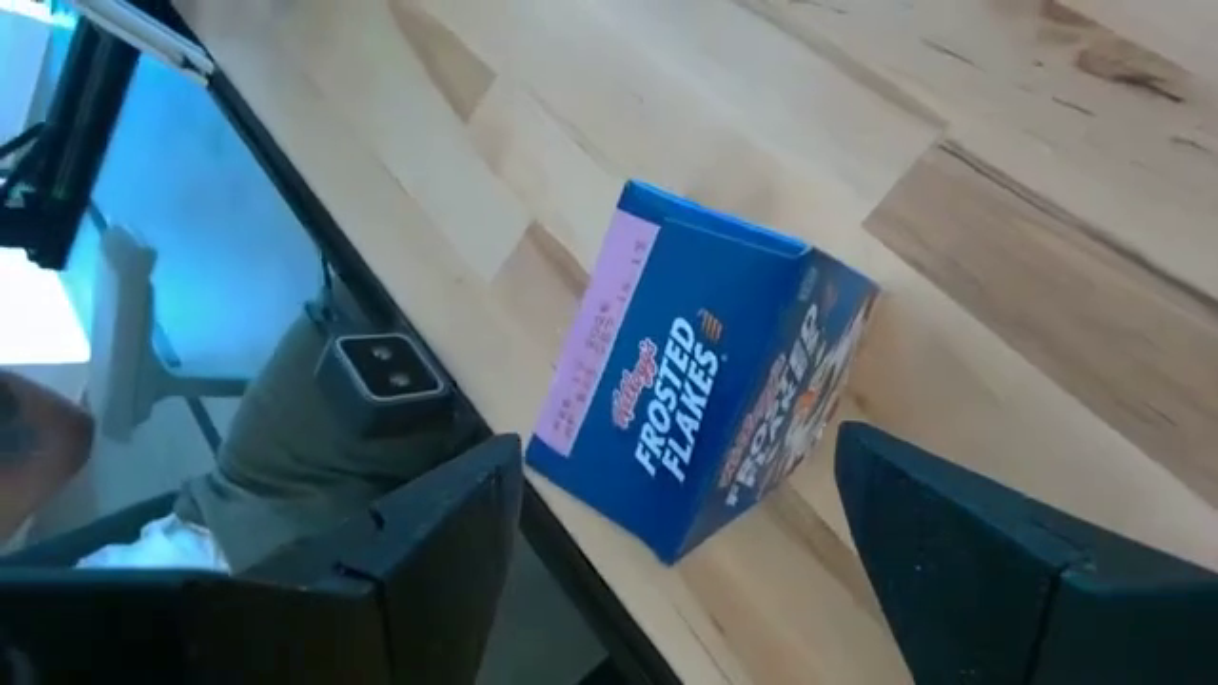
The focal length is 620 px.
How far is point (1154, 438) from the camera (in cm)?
17.9
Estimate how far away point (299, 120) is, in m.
0.394
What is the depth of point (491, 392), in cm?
31.0
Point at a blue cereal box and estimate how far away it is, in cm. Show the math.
Pixel: (716, 330)
Edge pixels: (639, 535), (756, 227)
Size in the image = √((756 - 639)² + (535 - 227)²) = 329 px
Physical size ≈ 6.6 cm
Distance = focal length × physical size / size in the image = 620 × 6.6 / 329 = 12.4 cm
